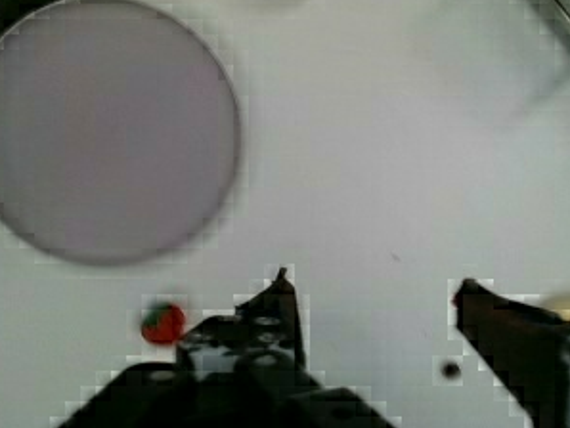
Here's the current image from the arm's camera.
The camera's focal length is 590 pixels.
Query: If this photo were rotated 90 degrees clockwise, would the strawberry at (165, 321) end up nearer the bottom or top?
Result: top
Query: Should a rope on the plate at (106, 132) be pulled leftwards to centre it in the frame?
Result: no
